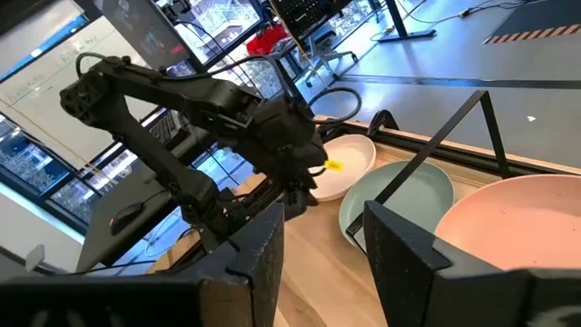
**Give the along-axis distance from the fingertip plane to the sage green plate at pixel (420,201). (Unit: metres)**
0.322

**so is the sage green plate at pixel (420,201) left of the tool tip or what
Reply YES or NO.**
NO.

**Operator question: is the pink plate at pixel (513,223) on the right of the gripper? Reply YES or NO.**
YES.

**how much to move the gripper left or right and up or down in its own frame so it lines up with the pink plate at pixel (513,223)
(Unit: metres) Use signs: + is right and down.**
0.229, 0.120

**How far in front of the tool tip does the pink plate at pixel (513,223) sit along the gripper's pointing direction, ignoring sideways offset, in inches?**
7.3

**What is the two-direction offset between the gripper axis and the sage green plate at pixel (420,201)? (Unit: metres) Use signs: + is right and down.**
0.185, 0.164

